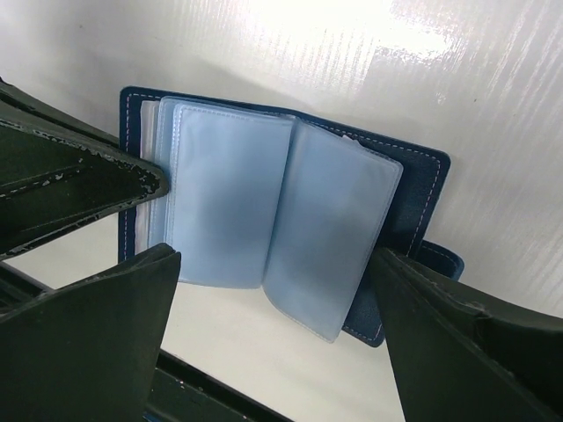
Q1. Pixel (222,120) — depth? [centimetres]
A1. Maybe 14.7 cm.

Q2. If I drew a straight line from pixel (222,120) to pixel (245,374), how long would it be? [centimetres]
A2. That's roughly 18.1 cm.

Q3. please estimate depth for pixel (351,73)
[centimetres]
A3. 15.9 cm or so.

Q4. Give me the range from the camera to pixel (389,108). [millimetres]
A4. Depth: 160 mm.

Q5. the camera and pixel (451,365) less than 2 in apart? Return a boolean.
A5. false

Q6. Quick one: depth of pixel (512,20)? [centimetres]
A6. That's 13.7 cm.

